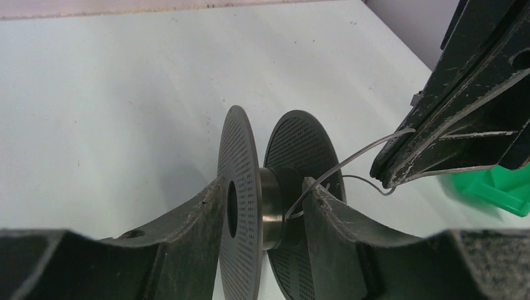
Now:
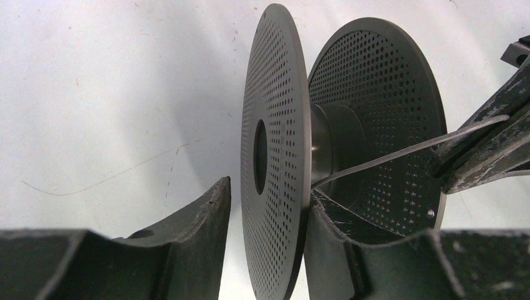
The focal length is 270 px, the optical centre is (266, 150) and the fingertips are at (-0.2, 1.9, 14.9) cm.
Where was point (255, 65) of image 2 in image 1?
[226, 143]
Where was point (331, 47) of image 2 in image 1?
[279, 128]
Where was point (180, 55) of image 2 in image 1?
[165, 138]
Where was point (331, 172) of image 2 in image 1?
[285, 214]
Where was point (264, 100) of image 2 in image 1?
[233, 166]
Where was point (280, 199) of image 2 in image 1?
[247, 239]
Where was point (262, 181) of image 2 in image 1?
[235, 227]
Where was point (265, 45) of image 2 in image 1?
[231, 130]
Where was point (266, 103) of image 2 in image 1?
[234, 168]
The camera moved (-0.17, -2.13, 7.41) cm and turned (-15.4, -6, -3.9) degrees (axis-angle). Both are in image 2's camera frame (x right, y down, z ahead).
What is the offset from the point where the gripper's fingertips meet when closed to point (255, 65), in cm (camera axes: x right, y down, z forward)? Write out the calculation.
Match in image 1: (226, 143)
Lens distortion: small
Without the rotation = (226, 143) rotated by (15.4, 6, 3.9) degrees = (257, 67)
Disparity in x = 257 - 255 = 2 px, too small to triangulate
Estimated depth ≈ 18.9 cm
Right of the camera = (x - centre x) · depth / focal length = (255 - 266) · 18.9 / 270 = -0.8 cm
Down from the camera = (y - centre y) · depth / focal length = (65 - 150) · 18.9 / 270 = -5.9 cm
From the fingertips = (right, down, depth) - fingertips = (-0.8, -5.9, 18.9) - (-0.2, 1.9, 14.9) = (-0.6, -7.8, 4.0) cm
Between the fingers? no
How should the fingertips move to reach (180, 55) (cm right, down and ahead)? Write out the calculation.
Match in image 1: (165, 138)
Lens distortion: small
Without the rotation = (165, 138) rotated by (15.4, 6, 3.9) degrees = (195, 58)
Disparity in x = 195 - 180 = 15 px
Pixels from centre = 195 - 266 = -71 px
Depth = (focal length · move right - pixels from centre · move ahead) / disparity = (270 · (-0.17) - (-71) · 7.41) / 15 = (-45.9 - (-526.11)) / 15 = 480.21 / 15 = 32.0 cm
Right of the camera = (x - centre x) · depth / focal length = (180 - 266) · 32.0 / 270 = -10.2 cm
Down from the camera = (y - centre y) · depth / focal length = (55 - 150) · 32.0 / 270 = -11.3 cm
From the fingertips = (right, down, depth) - fingertips = (-10.2, -11.3, 32.0) - (-0.2, 1.9, 14.9) = (-10.0, -13.2, 17.1) cm
Between the fingers? no
